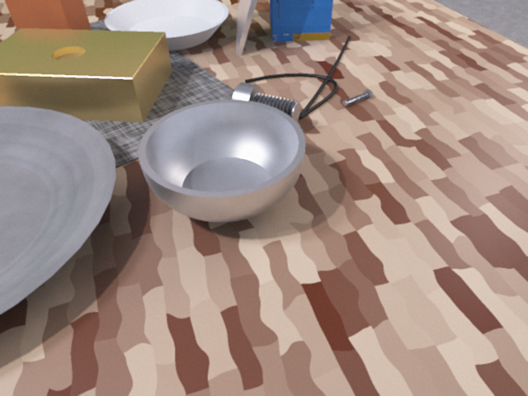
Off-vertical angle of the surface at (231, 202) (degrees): 2
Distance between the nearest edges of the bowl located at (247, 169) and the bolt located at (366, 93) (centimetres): 10.2
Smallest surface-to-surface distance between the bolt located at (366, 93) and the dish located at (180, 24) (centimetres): 18.3
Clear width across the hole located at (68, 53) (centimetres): 2.9
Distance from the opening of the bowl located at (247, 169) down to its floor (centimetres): 3.6
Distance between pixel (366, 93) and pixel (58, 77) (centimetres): 26.8
